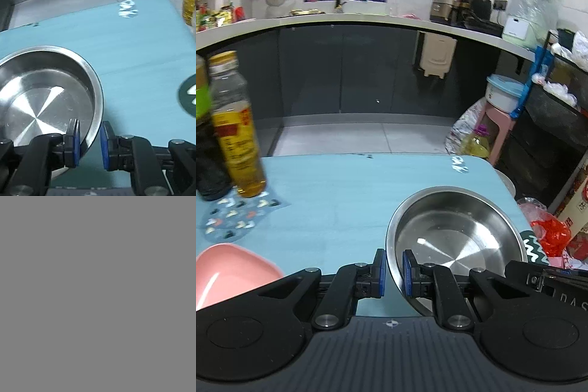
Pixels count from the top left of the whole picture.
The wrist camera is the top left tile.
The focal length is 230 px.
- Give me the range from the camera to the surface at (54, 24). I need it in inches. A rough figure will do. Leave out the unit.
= 16
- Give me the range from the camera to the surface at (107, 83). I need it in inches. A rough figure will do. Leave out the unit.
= 12
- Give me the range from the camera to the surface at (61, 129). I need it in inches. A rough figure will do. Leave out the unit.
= 7
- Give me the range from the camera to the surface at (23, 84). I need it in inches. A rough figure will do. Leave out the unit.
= 8
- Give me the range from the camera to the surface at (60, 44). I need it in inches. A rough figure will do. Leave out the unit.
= 15
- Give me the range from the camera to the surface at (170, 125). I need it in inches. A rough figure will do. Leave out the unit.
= 10
